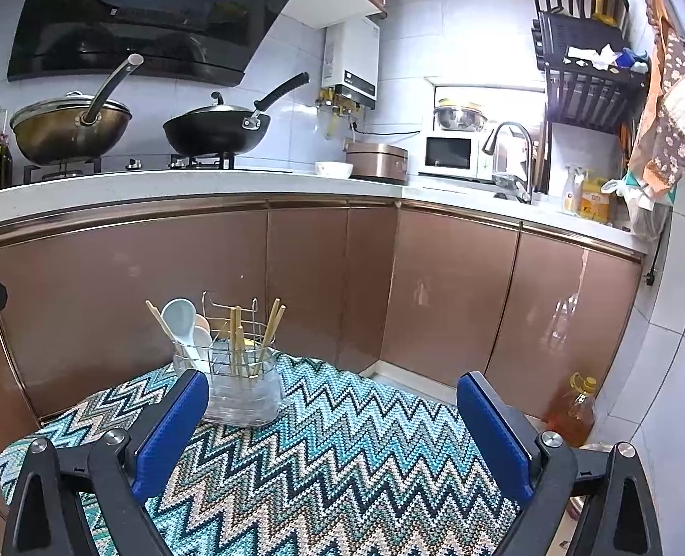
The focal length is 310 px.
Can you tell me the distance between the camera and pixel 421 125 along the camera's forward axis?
4.899 feet

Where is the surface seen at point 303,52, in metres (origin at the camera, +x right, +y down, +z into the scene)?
(-0.180, -1.115, 1.208)

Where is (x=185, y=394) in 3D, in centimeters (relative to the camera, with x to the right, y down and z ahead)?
(-5.1, 3.7, 8.5)

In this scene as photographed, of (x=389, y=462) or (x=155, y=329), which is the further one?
(x=155, y=329)

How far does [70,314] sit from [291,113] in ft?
4.151

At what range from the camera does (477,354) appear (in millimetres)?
1006

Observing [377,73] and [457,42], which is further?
[377,73]

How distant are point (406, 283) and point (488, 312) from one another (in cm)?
32.6

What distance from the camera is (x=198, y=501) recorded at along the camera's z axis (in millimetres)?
242

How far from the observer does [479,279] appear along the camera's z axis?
0.962 meters

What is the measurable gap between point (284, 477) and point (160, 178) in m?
0.474

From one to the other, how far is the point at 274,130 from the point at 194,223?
3.026 ft

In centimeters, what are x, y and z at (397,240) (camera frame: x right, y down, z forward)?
(20.4, -14.1, 112.6)

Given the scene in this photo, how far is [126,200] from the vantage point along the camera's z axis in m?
0.384

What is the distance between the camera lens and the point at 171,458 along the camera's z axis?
68mm

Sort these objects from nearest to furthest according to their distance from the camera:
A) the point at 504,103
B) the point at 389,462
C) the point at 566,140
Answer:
1. the point at 389,462
2. the point at 566,140
3. the point at 504,103

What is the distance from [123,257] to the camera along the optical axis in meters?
0.403

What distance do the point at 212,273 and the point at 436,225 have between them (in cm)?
75.9

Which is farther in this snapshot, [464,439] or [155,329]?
[155,329]

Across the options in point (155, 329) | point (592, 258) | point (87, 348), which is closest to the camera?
point (87, 348)

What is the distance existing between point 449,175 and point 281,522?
156.1 centimetres

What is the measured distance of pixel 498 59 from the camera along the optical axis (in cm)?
115.3

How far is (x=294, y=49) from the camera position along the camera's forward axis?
45.89 inches
